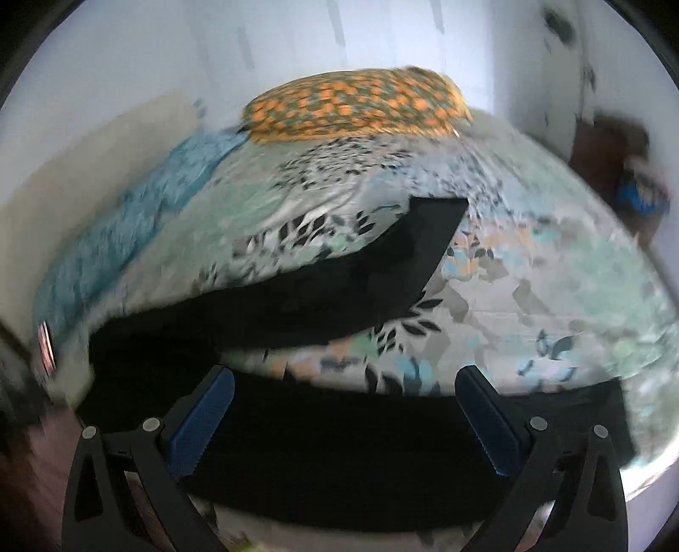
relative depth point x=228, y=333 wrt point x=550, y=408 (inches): 6.9
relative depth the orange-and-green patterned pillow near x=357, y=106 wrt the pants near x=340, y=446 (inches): 22.4
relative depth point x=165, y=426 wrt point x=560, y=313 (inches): -9.2
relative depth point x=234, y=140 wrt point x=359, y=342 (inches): 32.2
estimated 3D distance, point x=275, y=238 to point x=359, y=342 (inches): 12.9
